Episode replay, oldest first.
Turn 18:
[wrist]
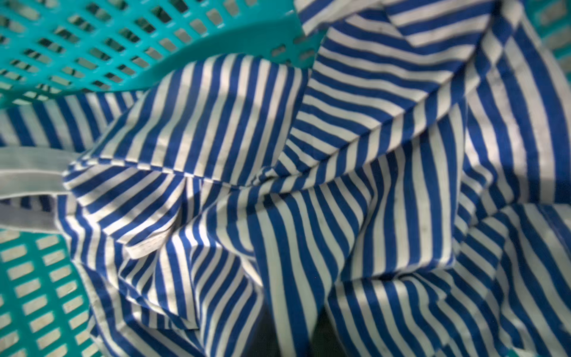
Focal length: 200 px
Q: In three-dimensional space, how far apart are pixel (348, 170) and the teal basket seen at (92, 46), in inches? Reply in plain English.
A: Taking depth into account, pixel (348, 170) and the teal basket seen at (92, 46) are 5.9 in apart.
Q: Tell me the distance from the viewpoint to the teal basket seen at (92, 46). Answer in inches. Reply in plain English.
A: The teal basket seen at (92, 46) is at a depth of 4.3 in.
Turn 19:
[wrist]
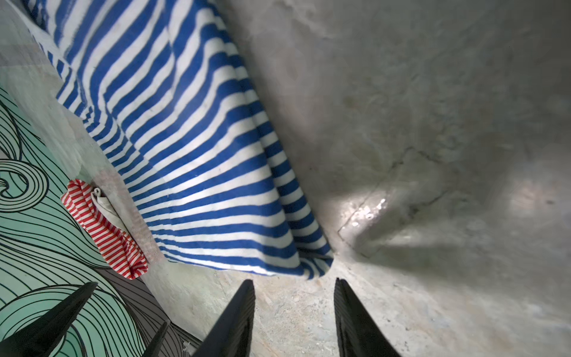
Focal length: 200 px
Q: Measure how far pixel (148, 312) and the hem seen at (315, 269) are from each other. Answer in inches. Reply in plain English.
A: Straight-line distance, pixel (148, 312) to the hem seen at (315, 269): 26.9 in.
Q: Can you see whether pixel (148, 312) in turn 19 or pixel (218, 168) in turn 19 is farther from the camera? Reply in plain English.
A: Comparing how far pixel (148, 312) in turn 19 and pixel (218, 168) in turn 19 are from the camera, the farther is pixel (148, 312) in turn 19.
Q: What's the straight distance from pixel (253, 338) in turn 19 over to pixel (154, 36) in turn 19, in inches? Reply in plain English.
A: The actual distance between pixel (253, 338) in turn 19 and pixel (154, 36) in turn 19 is close to 11.3 in.
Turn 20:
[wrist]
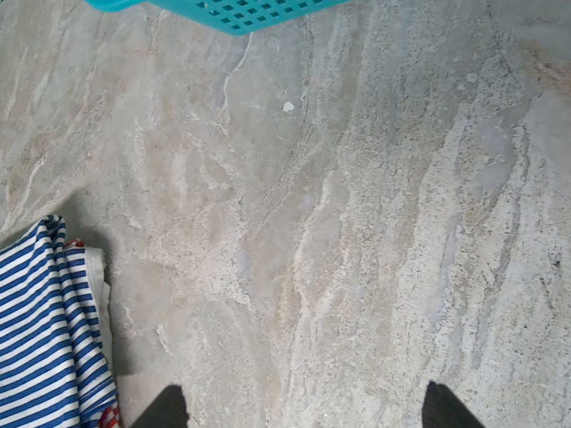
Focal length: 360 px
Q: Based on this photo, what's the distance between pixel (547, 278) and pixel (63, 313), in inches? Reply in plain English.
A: A straight line from pixel (547, 278) to pixel (63, 313) would be 12.9 in long.
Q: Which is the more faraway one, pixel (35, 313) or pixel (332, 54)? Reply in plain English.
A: When pixel (35, 313) and pixel (332, 54) are compared by camera distance, the farther is pixel (35, 313).
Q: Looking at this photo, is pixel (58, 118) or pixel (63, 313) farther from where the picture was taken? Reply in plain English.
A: Measured from the camera, the farther of pixel (58, 118) and pixel (63, 313) is pixel (58, 118).
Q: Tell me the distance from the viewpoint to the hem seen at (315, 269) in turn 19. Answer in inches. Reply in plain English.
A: The distance between the lens and the hem seen at (315, 269) in turn 19 is 4.0 in.
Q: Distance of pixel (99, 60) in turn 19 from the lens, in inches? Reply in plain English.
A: The depth of pixel (99, 60) in turn 19 is 4.5 in.
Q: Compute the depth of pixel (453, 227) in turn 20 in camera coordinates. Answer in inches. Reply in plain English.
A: Along the camera's viewing axis, pixel (453, 227) in turn 20 is 8.3 in out.
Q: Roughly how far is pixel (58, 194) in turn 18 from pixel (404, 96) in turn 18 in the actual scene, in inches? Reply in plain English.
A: The 3D distance between pixel (58, 194) in turn 18 and pixel (404, 96) in turn 18 comes to 7.7 in.
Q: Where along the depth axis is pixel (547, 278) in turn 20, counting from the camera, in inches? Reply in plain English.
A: Seen from the camera, pixel (547, 278) in turn 20 lies at a depth of 7.4 in.
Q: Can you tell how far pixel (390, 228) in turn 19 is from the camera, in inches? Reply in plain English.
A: The z-distance from the camera to pixel (390, 228) in turn 19 is 3.3 in.
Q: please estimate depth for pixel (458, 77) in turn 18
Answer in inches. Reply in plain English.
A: The estimated depth of pixel (458, 77) in turn 18 from the camera is 3.2 in.
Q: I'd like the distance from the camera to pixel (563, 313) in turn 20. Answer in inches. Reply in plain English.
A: From the look of it, pixel (563, 313) in turn 20 is 7.3 in from the camera.
